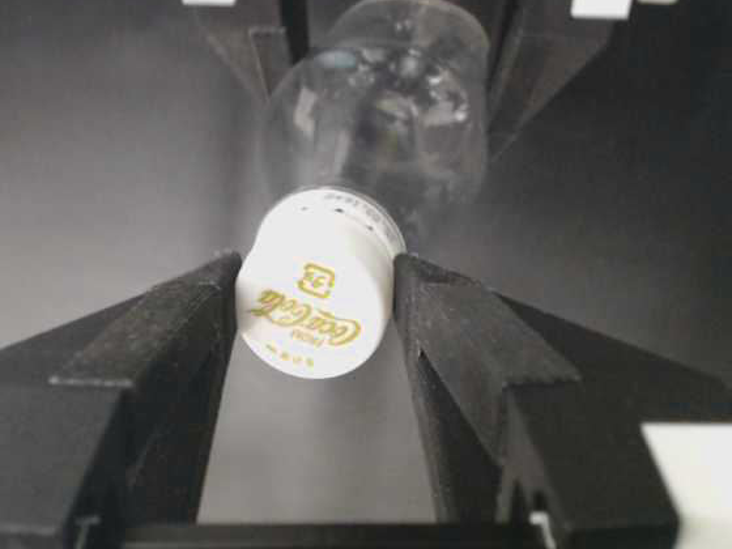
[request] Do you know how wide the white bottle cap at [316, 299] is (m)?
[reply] 0.027 m
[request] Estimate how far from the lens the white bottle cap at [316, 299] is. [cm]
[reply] 15.1 cm
